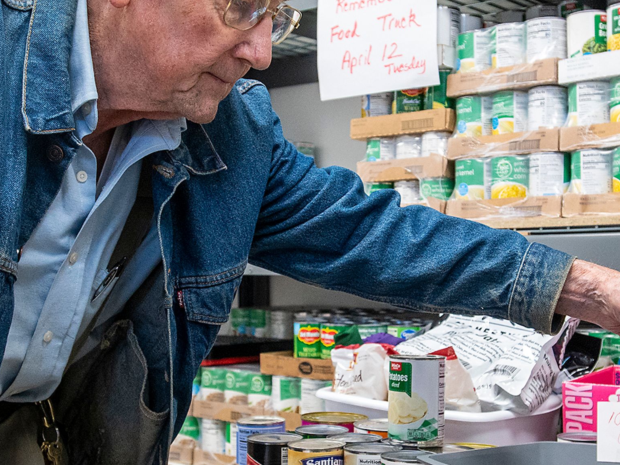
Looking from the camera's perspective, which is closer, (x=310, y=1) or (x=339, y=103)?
(x=310, y=1)

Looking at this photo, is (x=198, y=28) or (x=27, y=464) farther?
(x=27, y=464)

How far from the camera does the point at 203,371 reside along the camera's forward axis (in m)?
2.39

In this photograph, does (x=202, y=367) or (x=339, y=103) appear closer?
(x=202, y=367)

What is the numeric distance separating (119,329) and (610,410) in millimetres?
640

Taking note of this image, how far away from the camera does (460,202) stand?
6.21 ft

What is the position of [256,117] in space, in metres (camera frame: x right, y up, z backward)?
(-0.08, 0.17, -1.38)

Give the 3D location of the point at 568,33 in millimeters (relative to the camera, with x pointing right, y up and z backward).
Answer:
(487, 372, -1772)

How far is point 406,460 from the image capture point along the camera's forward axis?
1.14 m

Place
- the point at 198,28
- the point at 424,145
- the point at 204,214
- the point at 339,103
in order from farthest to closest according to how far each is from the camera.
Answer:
1. the point at 339,103
2. the point at 424,145
3. the point at 204,214
4. the point at 198,28

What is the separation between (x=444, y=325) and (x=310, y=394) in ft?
1.77

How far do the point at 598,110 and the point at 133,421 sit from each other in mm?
1008

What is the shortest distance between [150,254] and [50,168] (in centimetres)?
20

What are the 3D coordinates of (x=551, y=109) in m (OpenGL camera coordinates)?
(0.46, 0.23, -1.78)

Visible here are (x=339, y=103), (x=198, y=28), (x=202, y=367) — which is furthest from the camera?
(x=339, y=103)

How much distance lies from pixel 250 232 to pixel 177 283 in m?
0.14

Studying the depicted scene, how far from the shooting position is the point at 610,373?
1.27m

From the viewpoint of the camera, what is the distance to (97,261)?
117 cm

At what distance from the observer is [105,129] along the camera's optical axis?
1.19 metres

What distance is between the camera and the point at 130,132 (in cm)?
122

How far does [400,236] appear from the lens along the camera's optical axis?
4.42ft

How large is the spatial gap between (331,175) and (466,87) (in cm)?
57

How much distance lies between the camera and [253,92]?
1.44 metres
